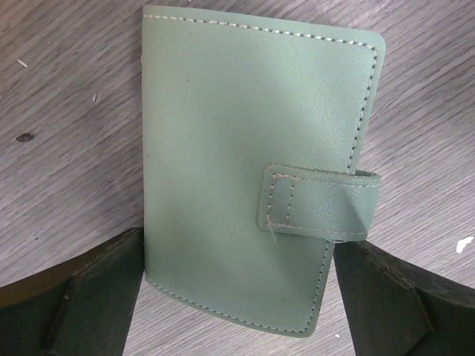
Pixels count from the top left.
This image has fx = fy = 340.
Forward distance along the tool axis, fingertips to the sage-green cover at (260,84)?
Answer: 7 millimetres forward.
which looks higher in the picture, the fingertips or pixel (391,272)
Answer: The fingertips.
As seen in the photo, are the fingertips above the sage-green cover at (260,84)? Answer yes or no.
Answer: No.
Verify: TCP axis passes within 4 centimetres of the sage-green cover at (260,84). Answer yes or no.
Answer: No.
